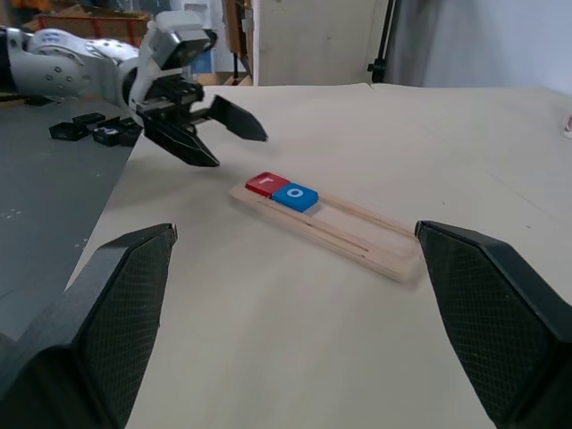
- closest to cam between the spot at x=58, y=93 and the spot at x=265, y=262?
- the spot at x=265, y=262
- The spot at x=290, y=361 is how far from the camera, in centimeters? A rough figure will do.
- about 19 cm
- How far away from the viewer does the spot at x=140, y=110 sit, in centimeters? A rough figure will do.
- about 31 cm
